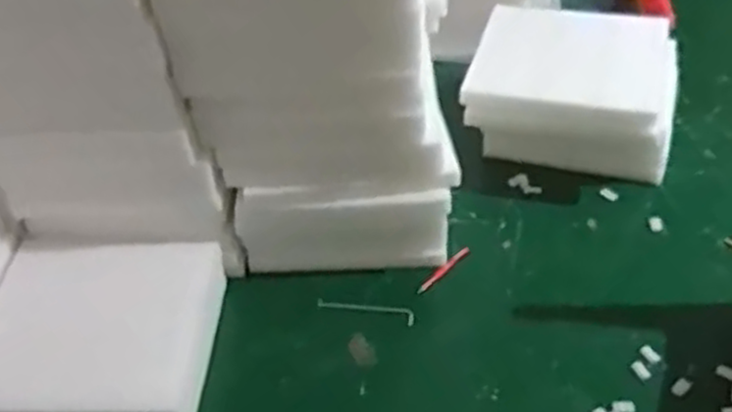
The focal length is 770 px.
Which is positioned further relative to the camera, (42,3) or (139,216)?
(139,216)

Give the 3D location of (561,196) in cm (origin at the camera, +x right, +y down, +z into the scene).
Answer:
(36.2, -1.3, 143.6)

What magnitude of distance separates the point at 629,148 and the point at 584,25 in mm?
290

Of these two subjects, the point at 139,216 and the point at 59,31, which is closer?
the point at 59,31

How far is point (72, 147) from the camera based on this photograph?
1149mm

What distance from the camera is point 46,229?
1239 mm

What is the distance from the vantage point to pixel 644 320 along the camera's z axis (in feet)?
3.977

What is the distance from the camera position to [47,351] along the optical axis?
1.092 metres

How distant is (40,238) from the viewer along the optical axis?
1249 mm

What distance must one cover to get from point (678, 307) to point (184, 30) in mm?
858

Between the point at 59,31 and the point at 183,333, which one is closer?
the point at 59,31

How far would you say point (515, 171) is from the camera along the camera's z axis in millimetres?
1494

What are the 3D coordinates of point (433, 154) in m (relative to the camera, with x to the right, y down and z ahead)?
(0.102, -0.074, 1.187)

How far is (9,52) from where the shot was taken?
104.7cm

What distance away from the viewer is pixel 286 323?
4.072 ft

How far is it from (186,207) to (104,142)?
0.157 m

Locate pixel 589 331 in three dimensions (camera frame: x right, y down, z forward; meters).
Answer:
(0.354, 0.201, 1.204)

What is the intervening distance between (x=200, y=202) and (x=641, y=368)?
0.723 metres

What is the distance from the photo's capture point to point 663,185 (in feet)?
4.754

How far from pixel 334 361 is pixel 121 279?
360 millimetres

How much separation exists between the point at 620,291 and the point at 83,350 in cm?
85.2
